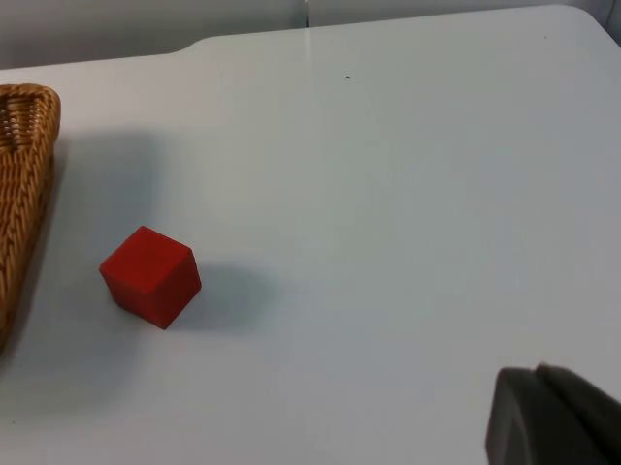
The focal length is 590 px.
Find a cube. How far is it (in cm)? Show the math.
Location: (150, 276)
Edges: (119, 247), (187, 305)
Apparent size = sqrt((187 - 119)^2 + (305 - 247)^2) = 89 px
True size: about 6.9 cm
Distance = focal length * true size / apparent size = 590 * 6.9 / 89 = 45.7 cm
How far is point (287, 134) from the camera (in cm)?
61.8
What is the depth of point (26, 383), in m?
0.437
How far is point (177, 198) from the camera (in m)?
0.560
